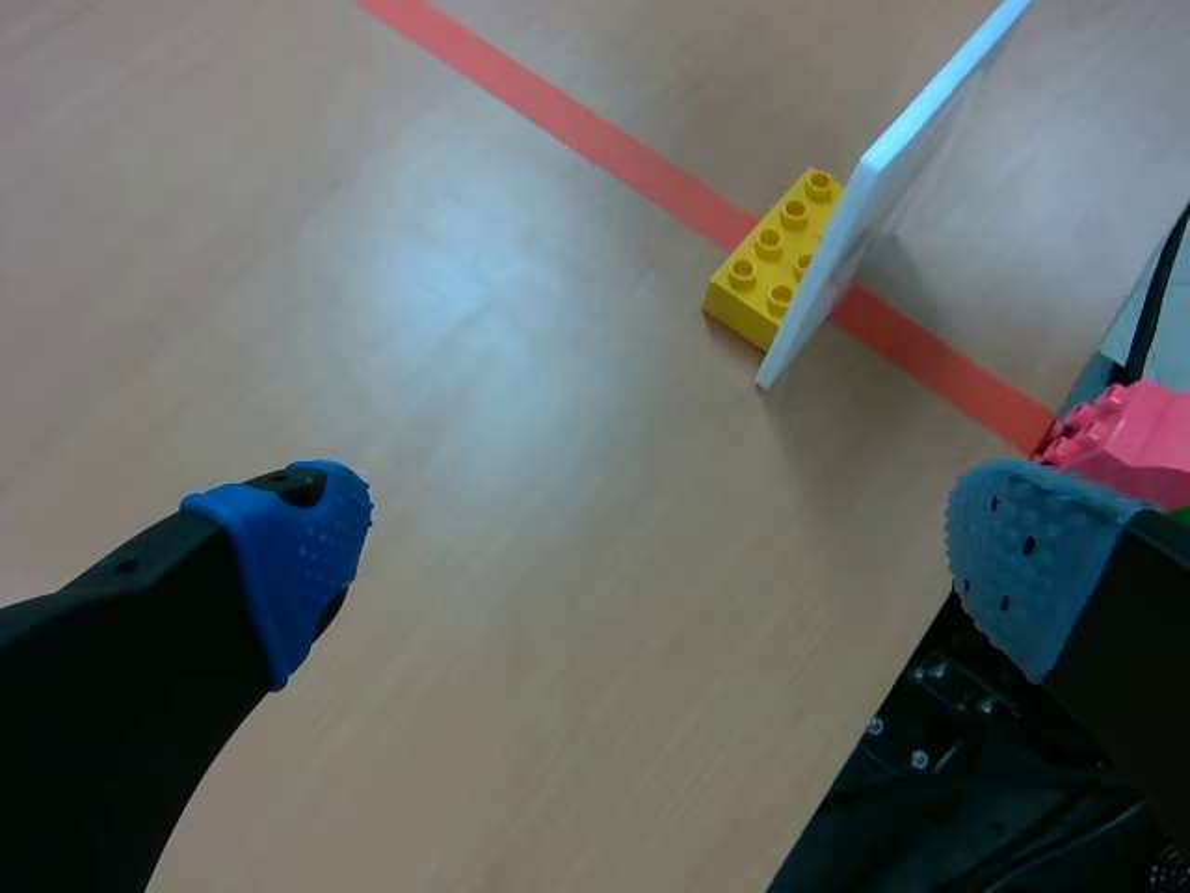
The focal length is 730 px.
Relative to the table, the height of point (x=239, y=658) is 6 inches.
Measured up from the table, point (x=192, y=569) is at 6 inches.
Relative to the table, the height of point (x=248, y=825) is 0 inches.
